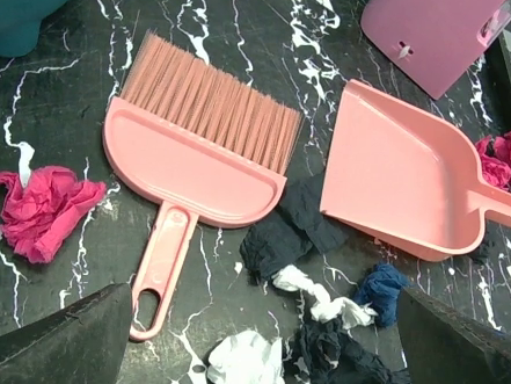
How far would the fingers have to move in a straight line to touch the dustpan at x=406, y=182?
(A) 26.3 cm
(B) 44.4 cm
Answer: A
